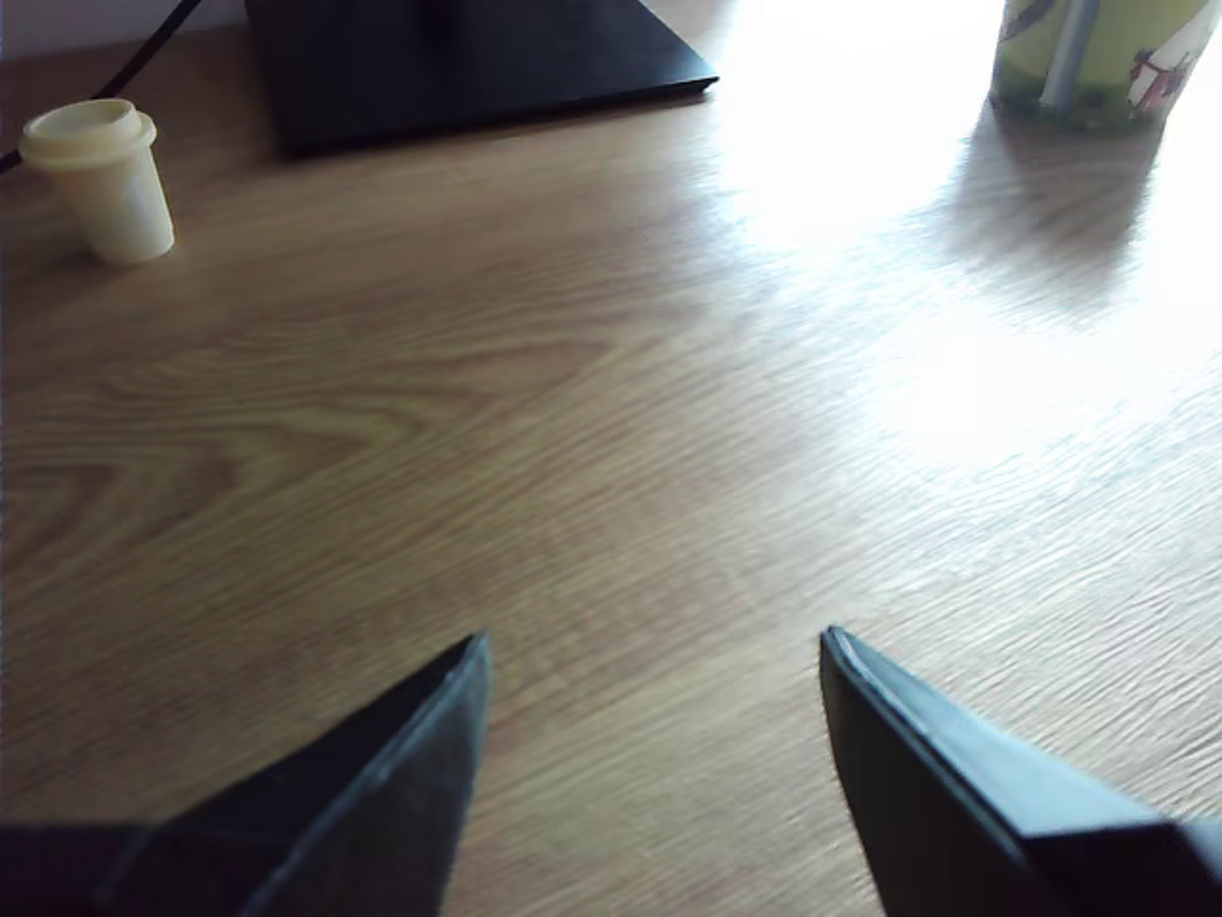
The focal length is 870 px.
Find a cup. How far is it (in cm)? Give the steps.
Pixel: (90, 144)
Edges: (81, 104), (109, 262)
Size in the image = √((109 − 81)² + (262 − 104)²) = 160 px
True size ≈ 4.7 cm
Depth = focal length × true size / size in the image = 870 × 4.7 / 160 = 25.6 cm
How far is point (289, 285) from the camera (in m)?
0.270
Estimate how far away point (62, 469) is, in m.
0.214
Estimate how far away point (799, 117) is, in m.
0.352
